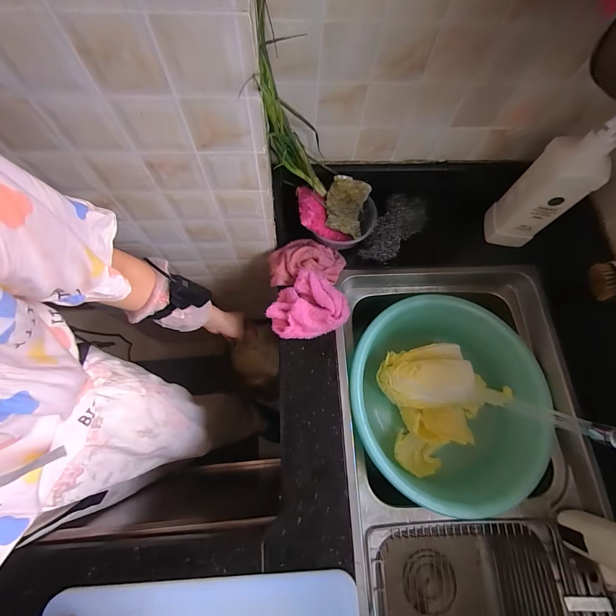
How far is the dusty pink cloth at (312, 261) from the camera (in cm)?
61.9
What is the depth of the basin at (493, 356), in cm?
62.4
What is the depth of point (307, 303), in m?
0.56
